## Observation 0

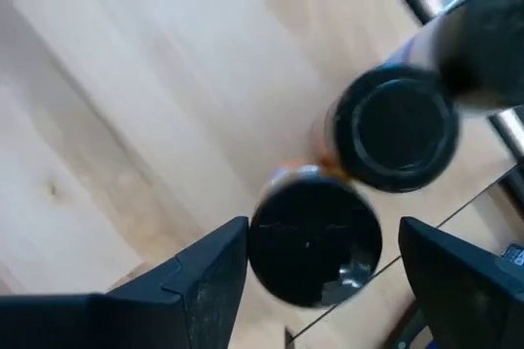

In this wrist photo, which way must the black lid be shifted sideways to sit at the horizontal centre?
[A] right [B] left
B

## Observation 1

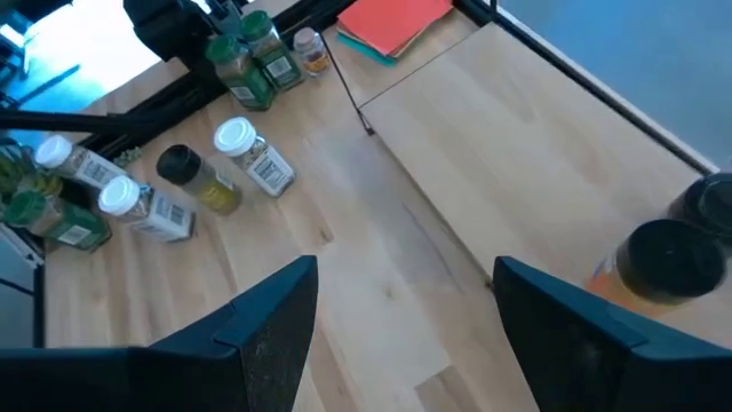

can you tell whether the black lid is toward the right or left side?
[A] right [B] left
B

